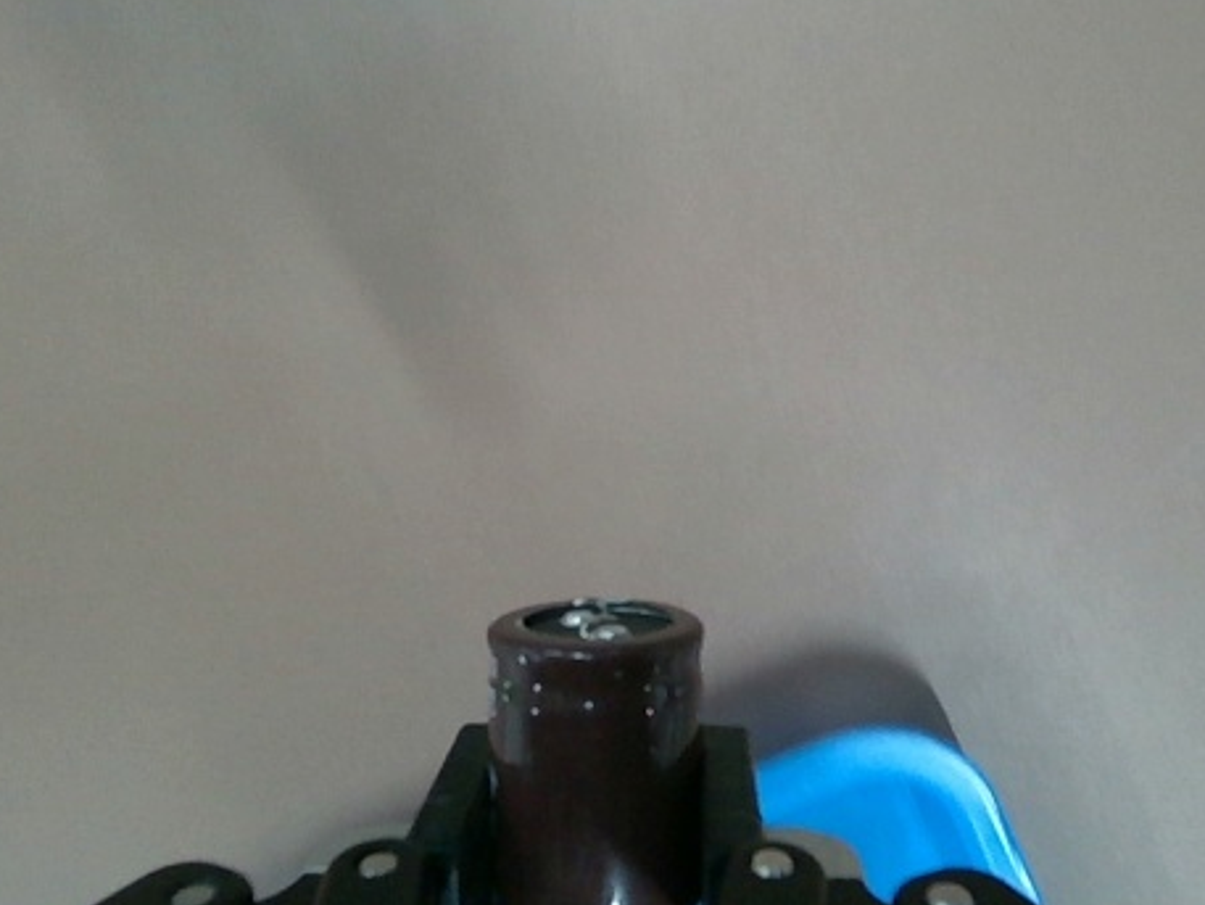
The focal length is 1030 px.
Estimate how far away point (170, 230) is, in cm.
29.4
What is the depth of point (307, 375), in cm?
30.3
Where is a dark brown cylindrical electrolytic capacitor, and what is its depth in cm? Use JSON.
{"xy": [594, 679], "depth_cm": 12.5}
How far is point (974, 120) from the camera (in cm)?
28.1
